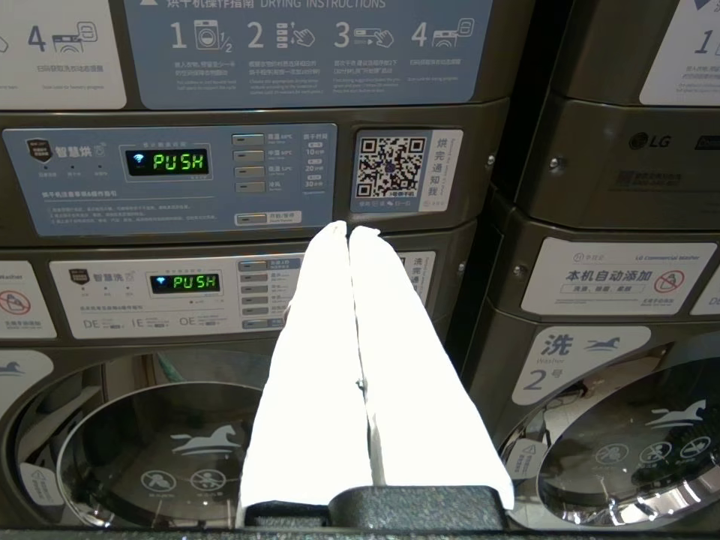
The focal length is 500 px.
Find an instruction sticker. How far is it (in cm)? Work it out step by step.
Location: (597, 278)
Opposite edges: (532, 275), (695, 281)
Apparent size = sqrt((695 - 532)^2 + (281 - 275)^2) = 163 px
Physical size: about 19.2 cm
Depth = focal length * physical size / apparent size = 500 * 19.2 / 163 = 58.9 cm
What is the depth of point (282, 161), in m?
0.443
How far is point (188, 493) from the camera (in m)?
0.771
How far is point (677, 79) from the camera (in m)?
0.430
